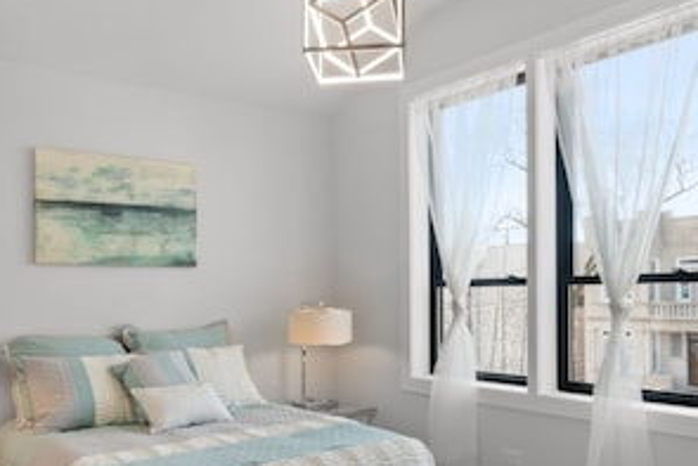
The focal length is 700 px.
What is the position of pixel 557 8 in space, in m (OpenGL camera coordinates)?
(1.06, 1.13, -3.68)

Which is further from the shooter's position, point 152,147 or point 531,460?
point 152,147

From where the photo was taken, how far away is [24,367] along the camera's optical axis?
139 inches

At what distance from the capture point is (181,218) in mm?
4448

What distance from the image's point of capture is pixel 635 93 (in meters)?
3.36

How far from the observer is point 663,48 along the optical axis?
3268 millimetres

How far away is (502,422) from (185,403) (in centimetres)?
175

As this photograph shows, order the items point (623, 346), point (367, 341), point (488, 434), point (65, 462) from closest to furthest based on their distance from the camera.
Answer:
1. point (65, 462)
2. point (623, 346)
3. point (488, 434)
4. point (367, 341)

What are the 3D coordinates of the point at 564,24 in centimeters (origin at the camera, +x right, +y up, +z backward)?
(109, 103, -363)

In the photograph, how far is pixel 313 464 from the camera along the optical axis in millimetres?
2634

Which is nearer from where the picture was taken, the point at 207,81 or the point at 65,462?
the point at 65,462

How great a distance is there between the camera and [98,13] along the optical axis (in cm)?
384

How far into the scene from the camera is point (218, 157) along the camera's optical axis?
15.4 feet

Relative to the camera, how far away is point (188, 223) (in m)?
4.47

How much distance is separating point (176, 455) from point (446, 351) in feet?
6.32

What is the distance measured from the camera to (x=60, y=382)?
342 centimetres

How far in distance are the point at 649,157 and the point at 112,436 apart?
277 centimetres

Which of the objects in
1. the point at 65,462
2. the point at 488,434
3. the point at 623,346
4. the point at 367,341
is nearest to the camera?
the point at 65,462

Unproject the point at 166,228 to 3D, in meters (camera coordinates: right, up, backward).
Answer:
(-1.13, 0.01, -4.38)

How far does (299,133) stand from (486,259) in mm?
1718

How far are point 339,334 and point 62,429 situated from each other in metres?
1.73

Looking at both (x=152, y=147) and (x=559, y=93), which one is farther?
(x=152, y=147)

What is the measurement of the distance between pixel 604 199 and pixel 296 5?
6.74 feet
